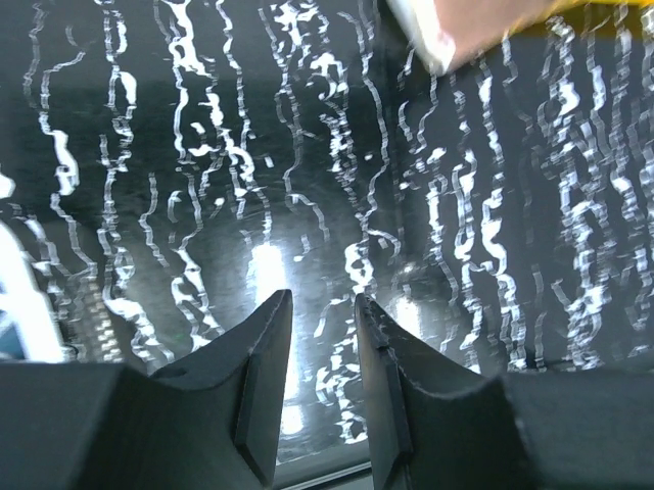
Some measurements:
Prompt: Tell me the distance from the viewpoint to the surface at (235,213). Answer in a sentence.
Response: I'd estimate 14.4 inches.

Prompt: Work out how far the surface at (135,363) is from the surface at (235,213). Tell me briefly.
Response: About 6.2 inches, straight-line.

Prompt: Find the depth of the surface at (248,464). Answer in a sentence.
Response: It's 3.1 inches away.

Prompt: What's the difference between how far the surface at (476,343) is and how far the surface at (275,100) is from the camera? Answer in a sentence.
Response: The surface at (476,343) is farther by 3.1 inches.

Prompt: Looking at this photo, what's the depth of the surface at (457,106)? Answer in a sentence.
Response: The camera is 17.3 inches from the surface at (457,106).

